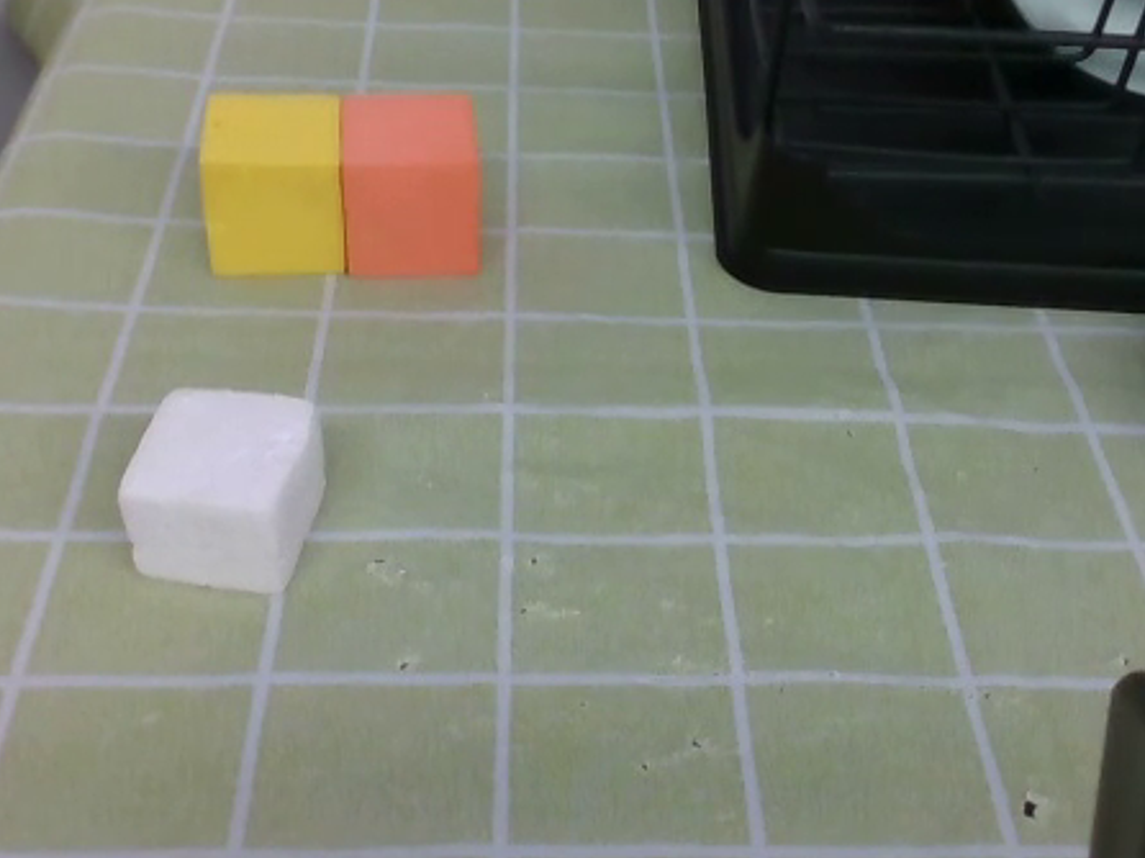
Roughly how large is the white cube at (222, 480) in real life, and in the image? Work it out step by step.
True size ≈ 4.4 cm
Endpoints: (209, 587), (234, 391)
Size in the image = √((234 - 209)² + (587 - 391)²) = 198 px
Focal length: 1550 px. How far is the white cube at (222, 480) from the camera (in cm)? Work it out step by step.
Distance = focal length × true size / size in the image = 1550 × 4.4 / 198 = 34.4 cm
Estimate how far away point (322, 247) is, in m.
0.432
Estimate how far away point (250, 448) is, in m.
0.340
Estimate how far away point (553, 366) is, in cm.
41.3
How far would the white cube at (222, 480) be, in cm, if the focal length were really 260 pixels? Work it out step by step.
Distance = focal length × true size / size in the image = 260 × 4.4 / 198 = 5.8 cm
